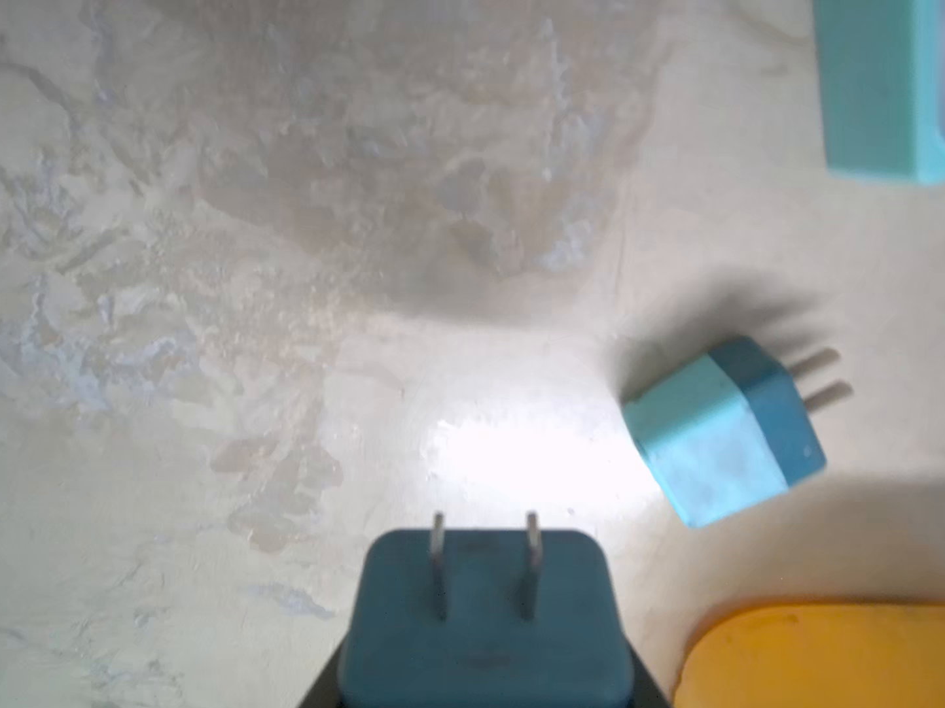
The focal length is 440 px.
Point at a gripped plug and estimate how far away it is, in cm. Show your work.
Position in the image: (482, 646)
Opposite edges: (342, 649), (629, 649)
Span in the image = 629 - 342 = 287 px
Actual span ≈ 4.3 cm
Depth = focal length × actual span / span in the image = 440 × 4.3 / 287 = 6.6 cm
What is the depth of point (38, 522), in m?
0.18
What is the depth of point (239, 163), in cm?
12.2
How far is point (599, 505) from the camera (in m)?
0.17
